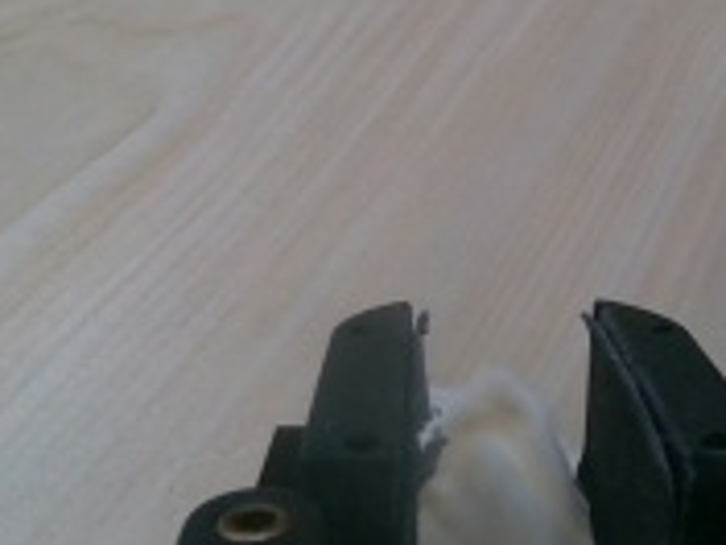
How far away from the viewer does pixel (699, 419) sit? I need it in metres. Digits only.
0.077
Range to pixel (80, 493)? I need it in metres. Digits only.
0.123
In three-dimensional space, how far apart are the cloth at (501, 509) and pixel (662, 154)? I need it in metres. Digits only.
0.114
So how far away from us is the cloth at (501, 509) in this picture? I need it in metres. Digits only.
0.127
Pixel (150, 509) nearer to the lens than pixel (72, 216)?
Yes
